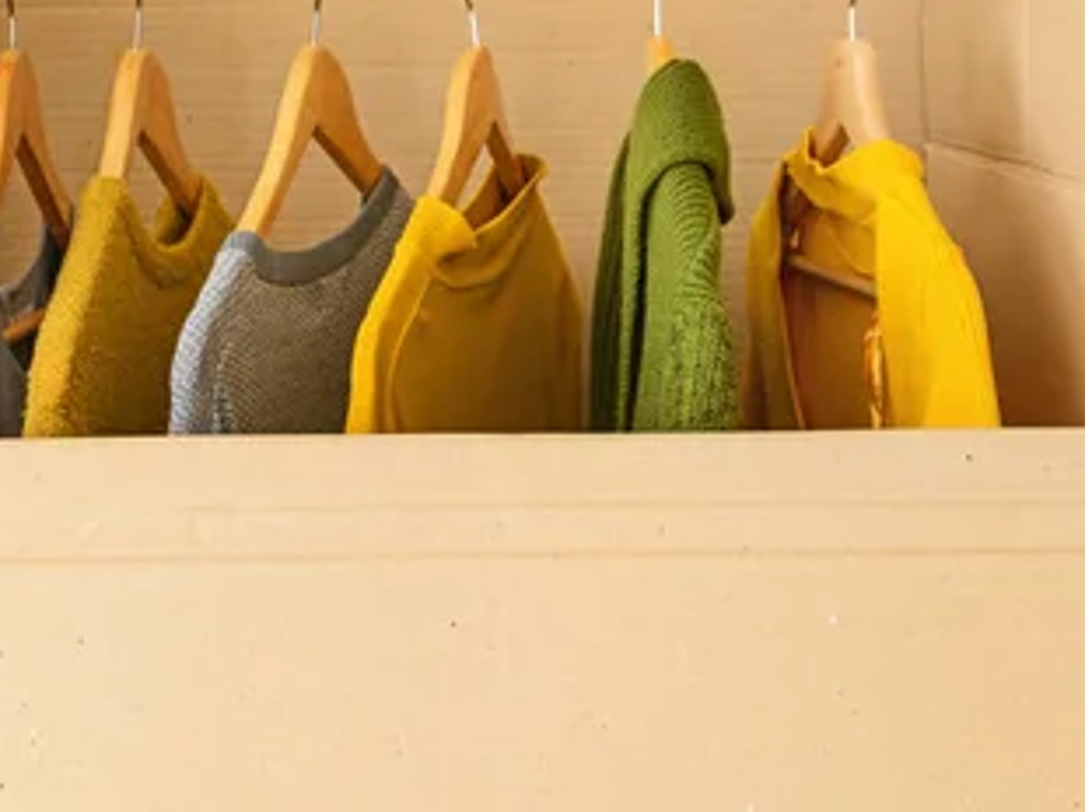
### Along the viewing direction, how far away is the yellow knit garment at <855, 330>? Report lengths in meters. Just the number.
1.97

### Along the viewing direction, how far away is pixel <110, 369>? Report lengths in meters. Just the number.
1.84

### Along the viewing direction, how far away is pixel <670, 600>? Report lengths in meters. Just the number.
1.71

